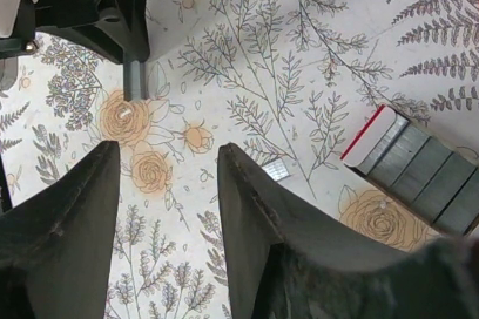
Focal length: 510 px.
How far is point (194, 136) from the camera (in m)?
0.32
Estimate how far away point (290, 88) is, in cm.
30.2
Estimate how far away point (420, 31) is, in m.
0.28
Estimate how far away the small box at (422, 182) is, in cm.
26.2
